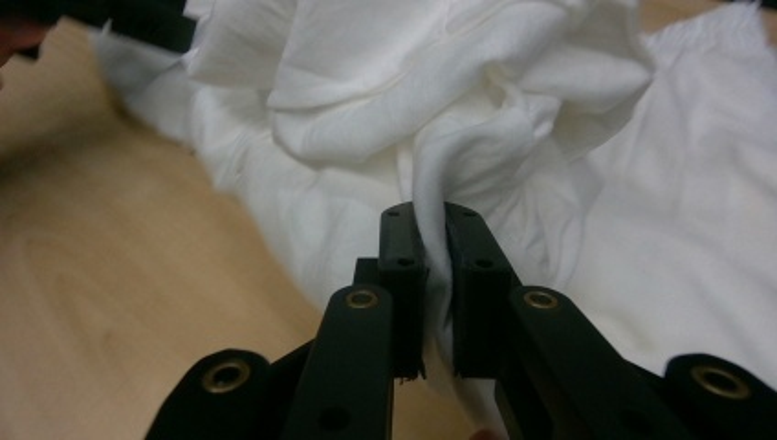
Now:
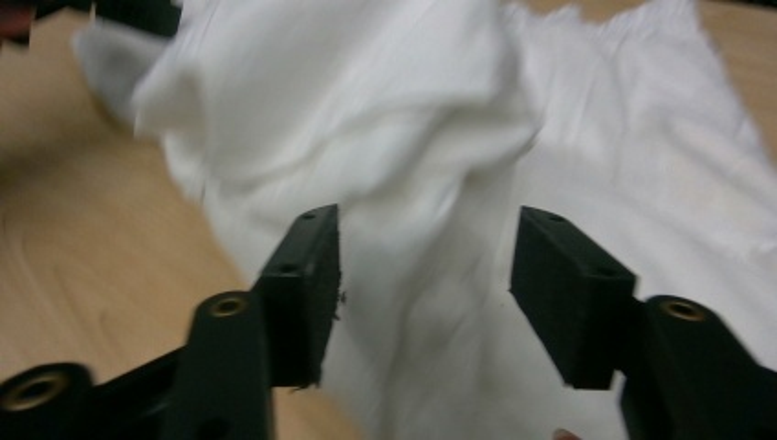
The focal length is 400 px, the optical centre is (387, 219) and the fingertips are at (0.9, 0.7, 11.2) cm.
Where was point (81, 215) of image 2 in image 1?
[87, 219]
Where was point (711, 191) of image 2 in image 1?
out of view
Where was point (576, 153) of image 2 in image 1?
[629, 182]
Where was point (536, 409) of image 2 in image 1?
out of view
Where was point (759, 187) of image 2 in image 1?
out of view
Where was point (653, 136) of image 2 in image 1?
[720, 164]
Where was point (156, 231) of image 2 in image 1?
[166, 241]
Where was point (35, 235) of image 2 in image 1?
[40, 241]
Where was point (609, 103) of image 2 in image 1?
[669, 123]
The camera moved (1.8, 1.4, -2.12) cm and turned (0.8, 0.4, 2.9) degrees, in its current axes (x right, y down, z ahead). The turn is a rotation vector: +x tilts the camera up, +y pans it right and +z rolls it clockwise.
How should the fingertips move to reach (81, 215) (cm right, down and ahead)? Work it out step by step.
Match in image 1: (87, 219)
Lens distortion: small
Corrected for the turn = (87, 219) rotated by (-0.8, -0.4, -2.9) degrees = (83, 240)
Shift in y = 240 - 215 = 25 px
Pixels from centre = 240 - 219 = 21 px
Depth = (focal length * move down - pixels from centre * move ahead) / shift = (400 * 1.4 - 21 * (-2.12)) / 25 = (560 - (-44.52)) / 25 = 604.52 / 25 = 24.2 cm
Right of the camera ~ -18.8 cm
Down from the camera ~ -0.3 cm
From the fingertips = (right, down, depth) - fingertips = (-18.8, -0.3, 24.2) - (0.9, 0.7, 11.2) = (-19.7, -1.0, 13.0) cm
Between the fingers? no
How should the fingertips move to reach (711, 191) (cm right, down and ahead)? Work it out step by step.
Match in image 1: out of view, so can't triangulate
Depth by eye ~ 21.4 cm
Right of the camera ~ 17.6 cm
Down from the camera ~ -1.5 cm
From the fingertips = (right, down, depth) - fingertips = (17.6, -1.5, 21.4) - (0.9, 0.7, 11.2) = (16.7, -2.2, 10.2) cm
Between the fingers? no
